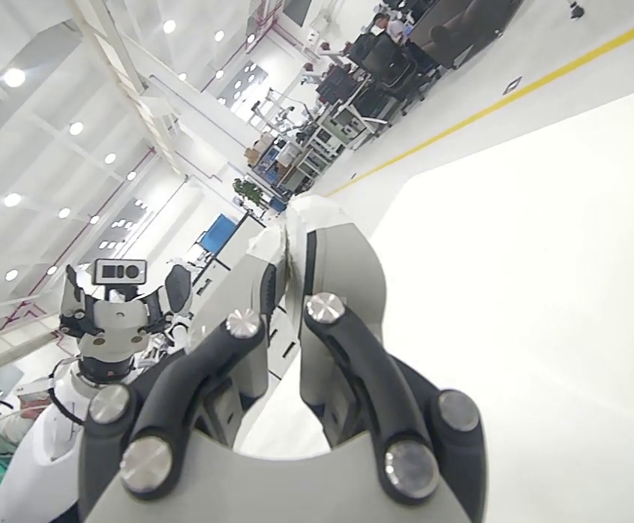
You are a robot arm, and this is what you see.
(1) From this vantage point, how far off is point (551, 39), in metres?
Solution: 2.40m.
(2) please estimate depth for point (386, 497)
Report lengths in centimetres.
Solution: 7cm.
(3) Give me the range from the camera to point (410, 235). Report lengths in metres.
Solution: 0.59m.
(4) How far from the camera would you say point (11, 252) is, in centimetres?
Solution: 451cm.
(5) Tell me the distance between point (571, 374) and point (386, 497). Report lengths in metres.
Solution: 0.25m.
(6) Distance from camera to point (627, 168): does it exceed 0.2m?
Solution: Yes.
